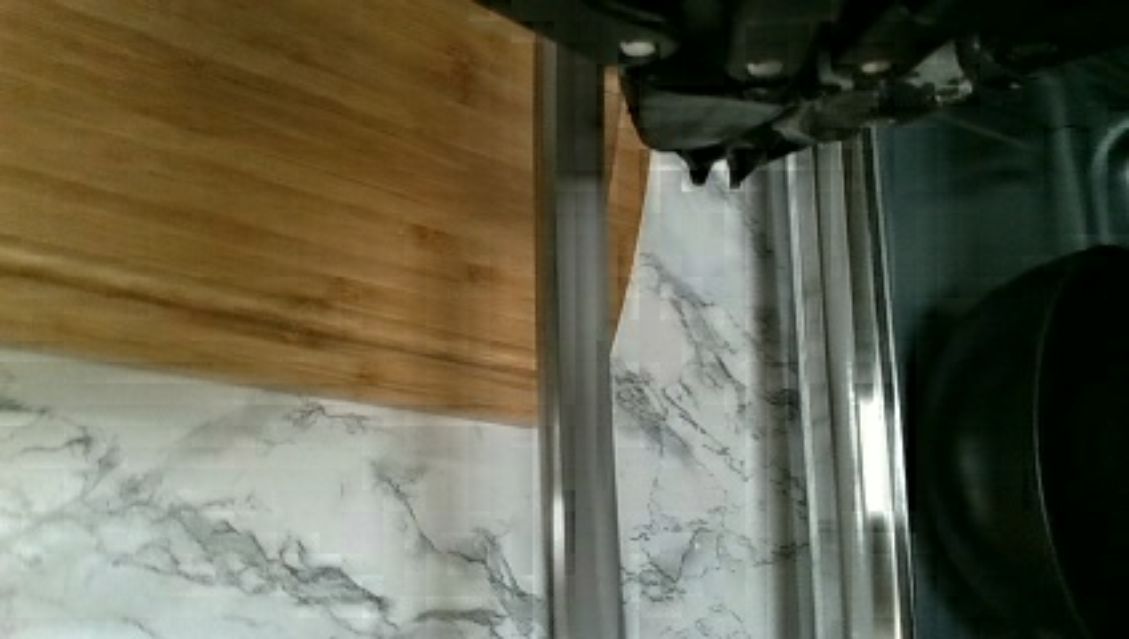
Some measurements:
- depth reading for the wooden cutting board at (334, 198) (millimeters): 236
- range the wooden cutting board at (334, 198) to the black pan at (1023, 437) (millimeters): 242
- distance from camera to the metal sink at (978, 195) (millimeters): 405
